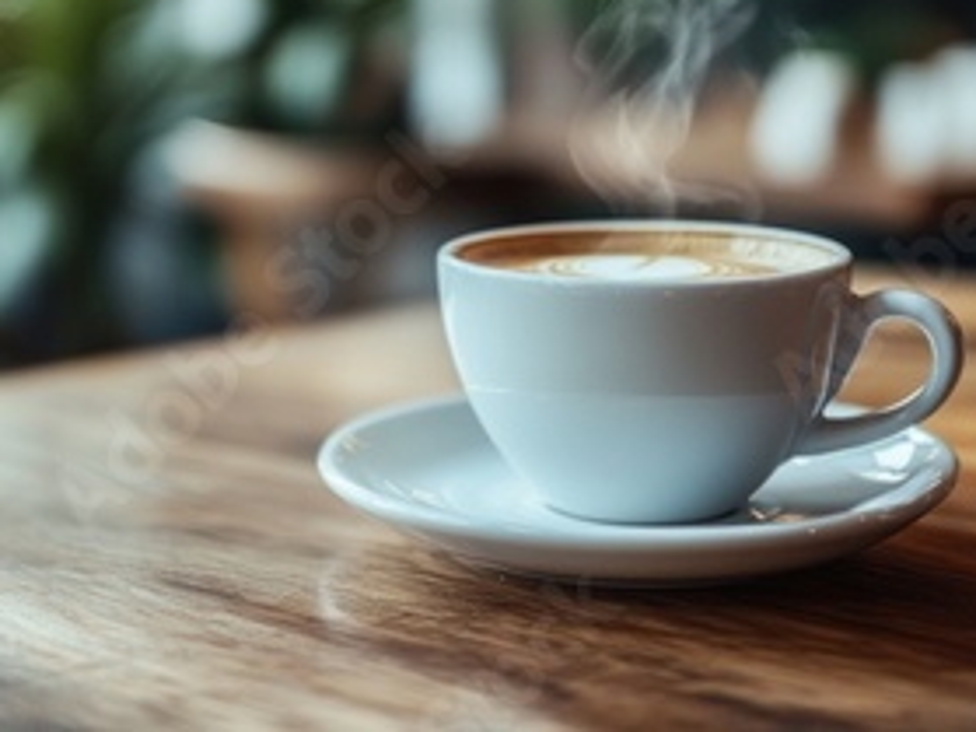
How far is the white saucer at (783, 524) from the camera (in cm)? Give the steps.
Opposite edges: (317, 452), (945, 496)
Physical size ≈ 18.5 cm
Size in the image = √((945 − 317)² + (496 − 452)²) = 630 px
Focal length ≈ 1880 px
Distance = focal length × physical size ÷ size in the image = 1880 × 18.5 ÷ 630 = 55.2 cm
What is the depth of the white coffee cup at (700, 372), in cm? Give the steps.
Opposite edges: (449, 353), (964, 353)
Physical size ≈ 14.5 cm
Size in the image = 964 − 449 = 515 px
Distance = focal length × physical size ÷ size in the image = 1880 × 14.5 ÷ 515 = 52.9 cm
